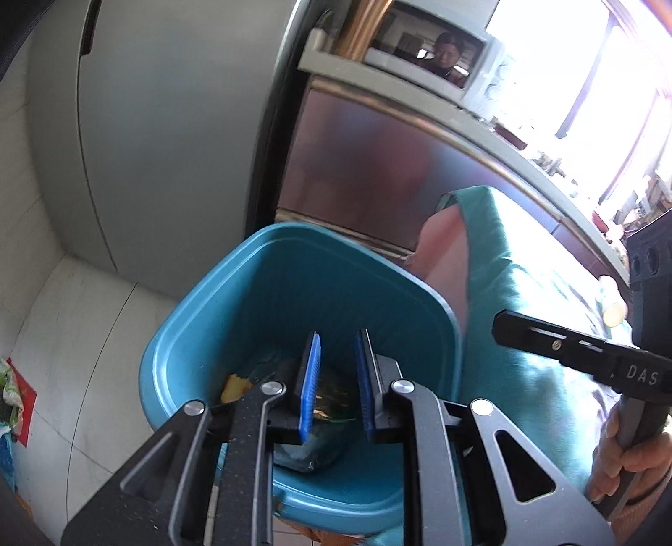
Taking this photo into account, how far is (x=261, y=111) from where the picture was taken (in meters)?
0.344

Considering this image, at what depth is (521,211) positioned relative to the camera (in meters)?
0.343

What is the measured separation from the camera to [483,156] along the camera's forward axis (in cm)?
44.0

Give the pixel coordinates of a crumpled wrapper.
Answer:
(332, 396)

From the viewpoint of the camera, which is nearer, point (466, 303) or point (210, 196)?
point (466, 303)

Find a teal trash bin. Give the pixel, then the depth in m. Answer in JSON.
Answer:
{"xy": [294, 237], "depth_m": 0.215}

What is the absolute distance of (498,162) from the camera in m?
0.445

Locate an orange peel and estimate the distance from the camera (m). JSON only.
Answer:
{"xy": [232, 381], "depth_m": 0.238}

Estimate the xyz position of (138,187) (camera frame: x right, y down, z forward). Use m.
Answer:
(-0.461, -0.196, 0.440)

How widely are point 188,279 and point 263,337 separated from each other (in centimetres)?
51.9

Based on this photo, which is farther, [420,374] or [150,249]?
[150,249]

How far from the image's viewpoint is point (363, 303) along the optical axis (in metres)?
0.239

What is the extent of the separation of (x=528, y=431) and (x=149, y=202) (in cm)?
71.3

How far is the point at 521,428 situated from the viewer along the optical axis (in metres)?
0.098

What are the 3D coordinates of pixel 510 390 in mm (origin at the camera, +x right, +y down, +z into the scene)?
(108, 74, 123)

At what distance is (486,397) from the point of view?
0.136 m

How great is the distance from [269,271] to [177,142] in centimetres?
37.5

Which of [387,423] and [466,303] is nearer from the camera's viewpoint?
[387,423]

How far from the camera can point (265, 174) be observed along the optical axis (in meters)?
0.549

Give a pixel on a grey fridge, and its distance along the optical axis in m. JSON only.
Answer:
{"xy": [167, 126], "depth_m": 0.346}

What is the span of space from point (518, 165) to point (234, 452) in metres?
0.642
